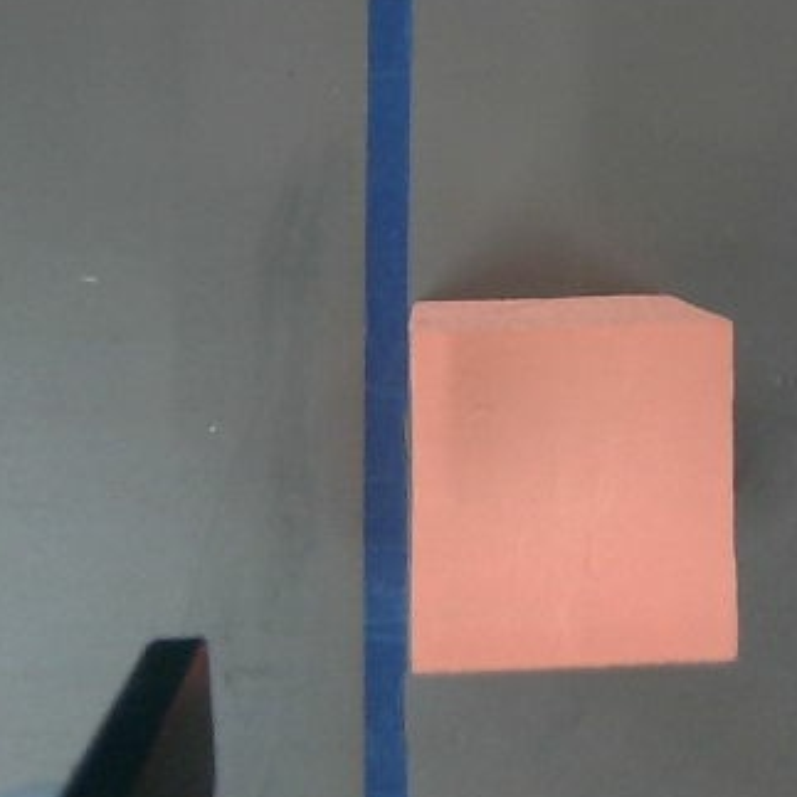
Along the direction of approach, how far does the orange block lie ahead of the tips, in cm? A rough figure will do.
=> About 5 cm
